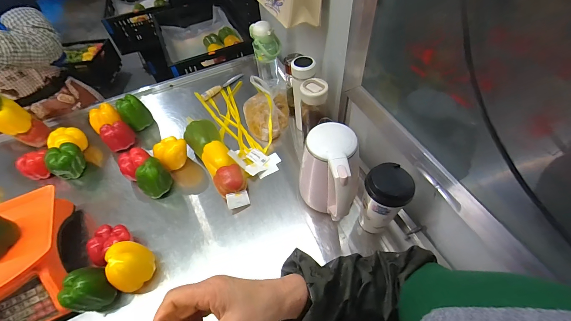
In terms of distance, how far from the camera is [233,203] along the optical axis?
680mm

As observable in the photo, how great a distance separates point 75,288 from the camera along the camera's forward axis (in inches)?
20.39

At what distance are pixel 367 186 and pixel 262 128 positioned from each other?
16.48 inches

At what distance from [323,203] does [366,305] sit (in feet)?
1.08

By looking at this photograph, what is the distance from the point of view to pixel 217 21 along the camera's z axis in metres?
1.67

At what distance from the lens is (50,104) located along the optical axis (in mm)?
969

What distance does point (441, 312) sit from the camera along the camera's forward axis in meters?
0.21

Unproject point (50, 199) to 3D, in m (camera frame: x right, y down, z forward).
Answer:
(-0.564, 0.095, 0.634)

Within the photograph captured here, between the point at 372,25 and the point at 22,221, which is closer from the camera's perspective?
the point at 372,25

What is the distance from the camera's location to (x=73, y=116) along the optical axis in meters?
1.04

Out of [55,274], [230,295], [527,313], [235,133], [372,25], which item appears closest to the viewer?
[527,313]

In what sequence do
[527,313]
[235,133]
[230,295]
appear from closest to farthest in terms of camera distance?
[527,313] < [230,295] < [235,133]

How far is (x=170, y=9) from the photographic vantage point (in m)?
1.72

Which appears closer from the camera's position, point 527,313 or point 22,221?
point 527,313

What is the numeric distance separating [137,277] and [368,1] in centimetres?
73.6

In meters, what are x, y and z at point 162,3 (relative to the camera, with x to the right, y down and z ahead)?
(-0.841, -1.074, 1.807)

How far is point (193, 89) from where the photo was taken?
1.05 meters

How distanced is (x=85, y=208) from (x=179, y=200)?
0.940 feet

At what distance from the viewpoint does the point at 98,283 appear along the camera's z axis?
54.8 centimetres

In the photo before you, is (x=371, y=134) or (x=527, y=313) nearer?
(x=527, y=313)

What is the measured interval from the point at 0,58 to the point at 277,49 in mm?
810

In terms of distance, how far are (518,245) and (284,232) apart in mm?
442

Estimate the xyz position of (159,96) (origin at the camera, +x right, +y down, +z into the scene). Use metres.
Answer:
(-0.492, -0.249, 1.031)
